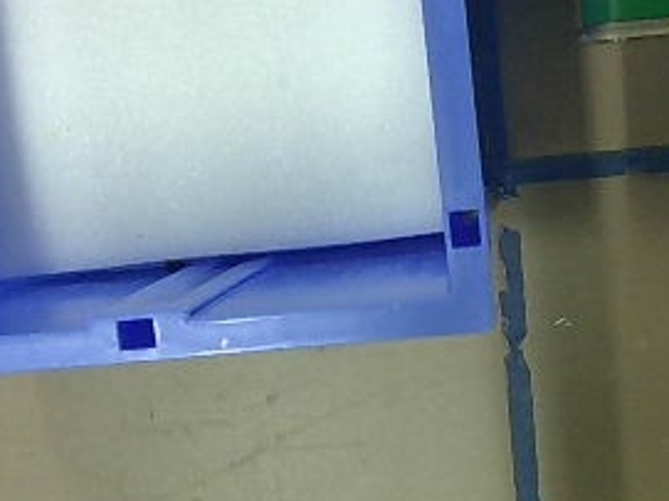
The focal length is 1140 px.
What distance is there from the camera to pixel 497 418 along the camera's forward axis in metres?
0.457

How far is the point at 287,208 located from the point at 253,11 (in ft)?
0.233

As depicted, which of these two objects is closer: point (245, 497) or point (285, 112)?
point (285, 112)

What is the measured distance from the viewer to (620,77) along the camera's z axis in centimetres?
43.6

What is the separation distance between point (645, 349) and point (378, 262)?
12.1 centimetres

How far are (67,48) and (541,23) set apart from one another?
17.5 cm

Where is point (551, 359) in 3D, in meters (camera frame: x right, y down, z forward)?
(0.087, 0.044, 0.451)

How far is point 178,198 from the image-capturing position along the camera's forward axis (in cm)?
43.1

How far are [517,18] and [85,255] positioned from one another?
0.608ft

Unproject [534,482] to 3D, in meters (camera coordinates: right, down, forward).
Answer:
(0.082, 0.095, 0.457)

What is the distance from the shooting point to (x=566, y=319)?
449mm

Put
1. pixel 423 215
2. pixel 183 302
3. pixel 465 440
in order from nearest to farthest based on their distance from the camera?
pixel 183 302, pixel 423 215, pixel 465 440

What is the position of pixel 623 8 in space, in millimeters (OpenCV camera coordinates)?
(93, -78, 367)

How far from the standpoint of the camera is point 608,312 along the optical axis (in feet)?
1.463

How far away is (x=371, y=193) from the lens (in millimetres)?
420

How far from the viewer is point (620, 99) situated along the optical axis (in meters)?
0.437

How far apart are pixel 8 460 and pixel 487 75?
253mm

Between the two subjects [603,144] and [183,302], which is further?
[603,144]

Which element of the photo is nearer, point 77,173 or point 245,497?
point 77,173

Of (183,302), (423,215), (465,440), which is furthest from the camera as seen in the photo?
(465,440)

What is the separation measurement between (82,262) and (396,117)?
128 mm

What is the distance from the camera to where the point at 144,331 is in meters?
0.327

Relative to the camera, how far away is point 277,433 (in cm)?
47.2
